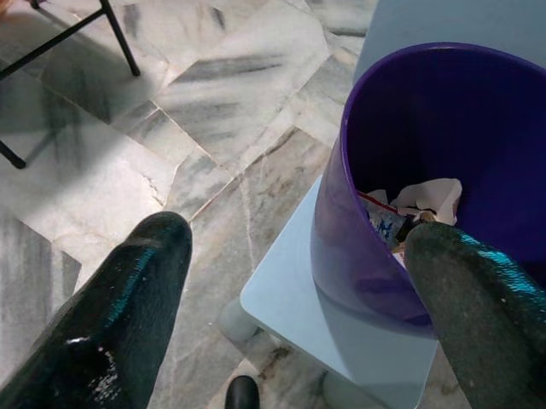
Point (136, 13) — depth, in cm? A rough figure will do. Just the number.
110
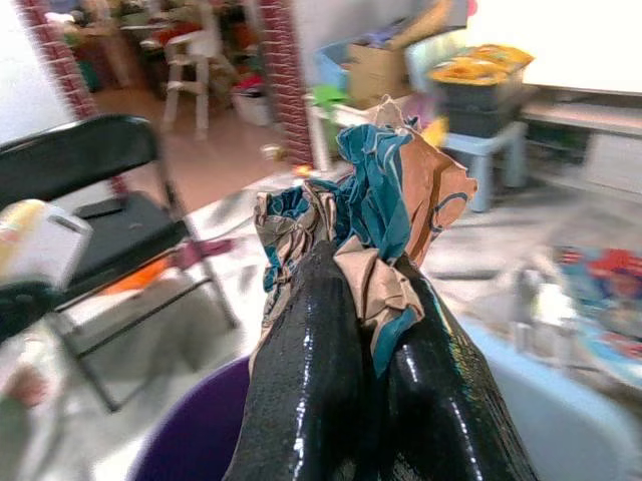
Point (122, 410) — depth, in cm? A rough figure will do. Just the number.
108
